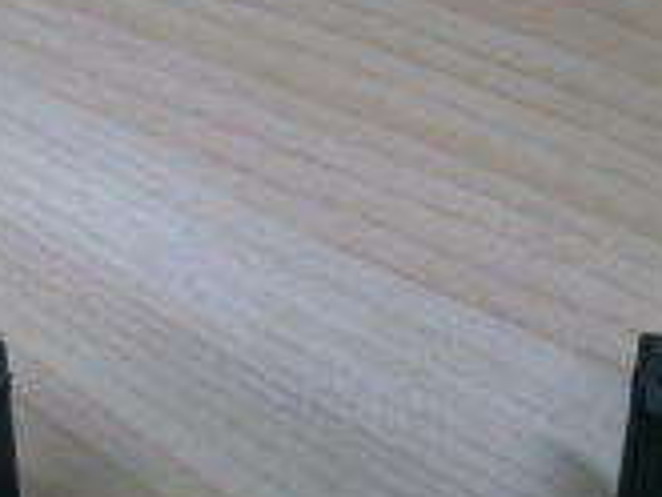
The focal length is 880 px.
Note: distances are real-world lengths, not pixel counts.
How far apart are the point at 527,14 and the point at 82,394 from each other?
0.335 feet

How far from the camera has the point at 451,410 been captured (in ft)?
0.378

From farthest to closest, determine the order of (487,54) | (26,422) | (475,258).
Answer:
(487,54)
(475,258)
(26,422)

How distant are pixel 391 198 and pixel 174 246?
0.110 feet

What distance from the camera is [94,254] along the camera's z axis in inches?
4.84

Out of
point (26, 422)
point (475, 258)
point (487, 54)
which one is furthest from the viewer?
point (487, 54)

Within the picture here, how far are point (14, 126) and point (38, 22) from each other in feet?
0.077

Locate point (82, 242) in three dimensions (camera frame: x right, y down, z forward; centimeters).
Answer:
(-3.6, -0.1, 12.4)

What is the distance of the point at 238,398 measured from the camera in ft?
0.370

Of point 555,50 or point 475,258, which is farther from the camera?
point 555,50

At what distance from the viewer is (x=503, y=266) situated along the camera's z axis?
0.424ft

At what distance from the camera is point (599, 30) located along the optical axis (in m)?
0.160

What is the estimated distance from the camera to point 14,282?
4.68 inches

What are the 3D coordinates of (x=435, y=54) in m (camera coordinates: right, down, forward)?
(0.017, -0.032, 0.152)

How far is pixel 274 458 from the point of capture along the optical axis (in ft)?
0.357

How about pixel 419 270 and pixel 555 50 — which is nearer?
pixel 419 270

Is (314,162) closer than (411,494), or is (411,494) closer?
(411,494)

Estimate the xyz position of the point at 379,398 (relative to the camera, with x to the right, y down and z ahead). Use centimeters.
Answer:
(0.6, 2.0, 11.5)

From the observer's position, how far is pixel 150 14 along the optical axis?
0.152 m

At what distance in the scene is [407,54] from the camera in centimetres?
15.2

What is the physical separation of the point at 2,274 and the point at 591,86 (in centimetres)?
9.9

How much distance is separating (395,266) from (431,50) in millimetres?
45

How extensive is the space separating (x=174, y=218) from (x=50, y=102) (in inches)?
1.22
